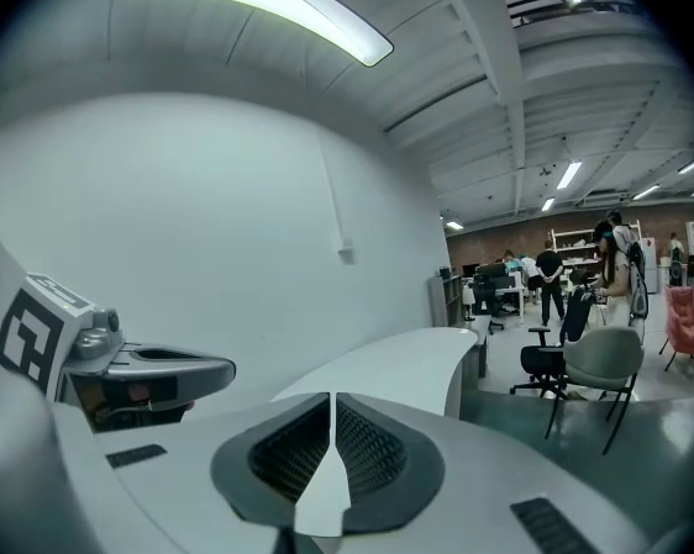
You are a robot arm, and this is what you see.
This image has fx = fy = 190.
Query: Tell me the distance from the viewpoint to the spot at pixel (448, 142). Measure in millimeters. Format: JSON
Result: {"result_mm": 1977}
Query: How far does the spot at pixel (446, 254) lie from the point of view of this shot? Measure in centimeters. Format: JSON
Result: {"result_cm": 231.8}
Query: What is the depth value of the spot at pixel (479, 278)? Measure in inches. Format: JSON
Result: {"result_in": 127.4}
